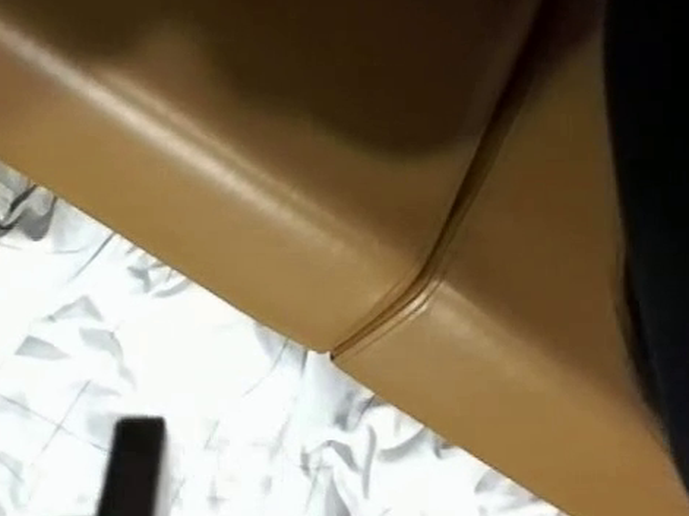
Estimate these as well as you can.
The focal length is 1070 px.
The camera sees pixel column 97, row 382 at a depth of 108.0 centimeters.
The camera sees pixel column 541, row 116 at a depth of 76.8 centimeters.
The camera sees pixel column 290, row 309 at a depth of 77.7 centimeters.
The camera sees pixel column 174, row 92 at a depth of 67.9 centimeters.
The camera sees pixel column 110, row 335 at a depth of 102.9 centimeters.
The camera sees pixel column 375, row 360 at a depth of 77.6 centimeters.
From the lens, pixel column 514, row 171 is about 75.0 centimeters away.
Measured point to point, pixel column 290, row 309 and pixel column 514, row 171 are 18.2 centimeters apart.
